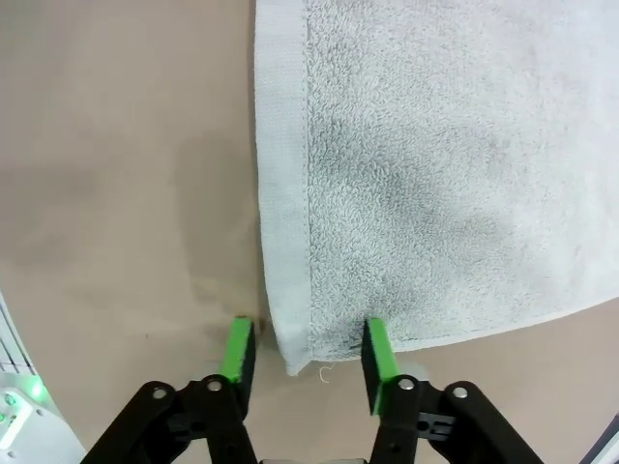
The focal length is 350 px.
How far back from the lens is the towel at pixel (435, 174)?
(A) 11.5 inches
(B) 25.2 inches
(C) 5.2 inches
C
What's the straight distance from the towel at pixel (435, 174) over to point (548, 401)?
(A) 15.1 inches
(B) 5.6 inches
(C) 3.4 inches
(D) 9.1 inches
D
Determine whether point (162, 374) or point (289, 146) is closer to the camera.
(A) point (162, 374)
(B) point (289, 146)
B
